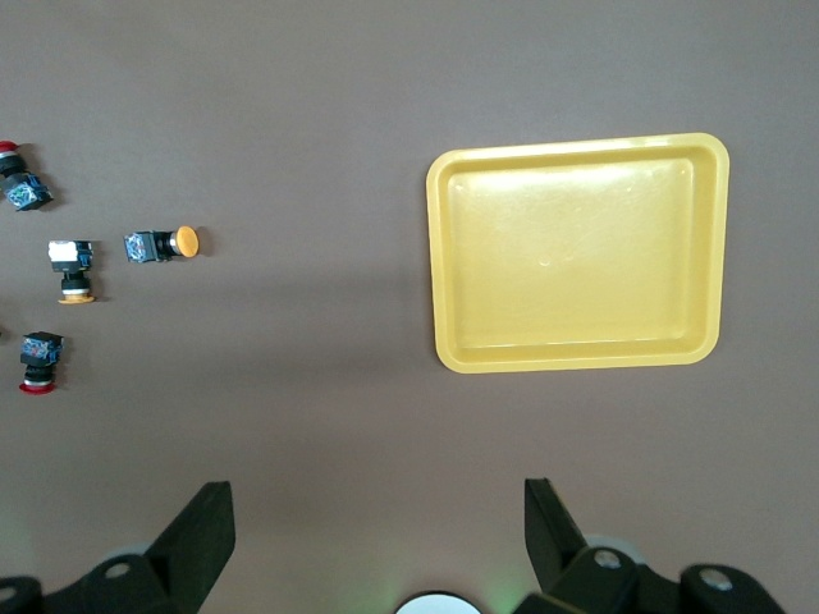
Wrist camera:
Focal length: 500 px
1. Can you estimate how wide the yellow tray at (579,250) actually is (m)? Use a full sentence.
Width-wise, the yellow tray at (579,250) comes in at 0.334 meters.
